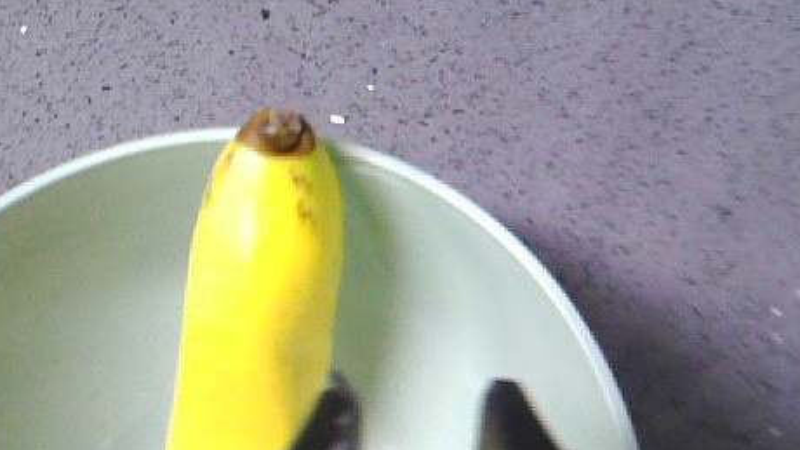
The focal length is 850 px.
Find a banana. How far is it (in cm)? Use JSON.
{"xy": [266, 238], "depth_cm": 20.3}
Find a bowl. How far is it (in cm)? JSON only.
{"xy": [7, 369], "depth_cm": 24.2}
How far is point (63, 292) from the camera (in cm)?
24.3
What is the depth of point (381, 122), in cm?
32.8
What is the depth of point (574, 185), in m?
0.31
